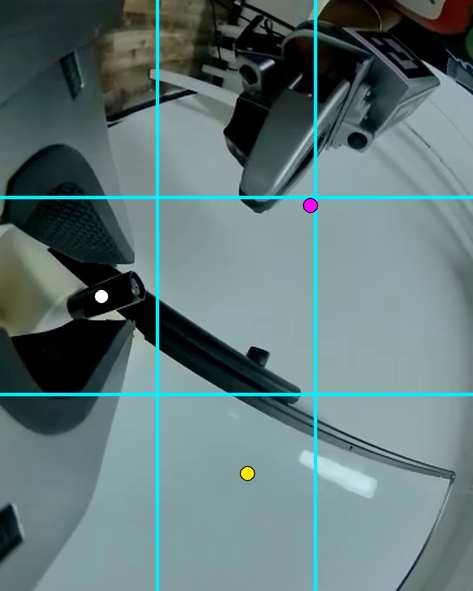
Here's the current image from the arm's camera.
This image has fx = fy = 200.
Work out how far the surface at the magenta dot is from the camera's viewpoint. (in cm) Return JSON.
{"answer_cm": 81.5}
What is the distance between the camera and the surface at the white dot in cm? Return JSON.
{"answer_cm": 9.4}
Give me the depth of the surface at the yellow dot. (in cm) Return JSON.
{"answer_cm": 17.8}
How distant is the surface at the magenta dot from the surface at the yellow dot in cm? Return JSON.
{"answer_cm": 93.3}
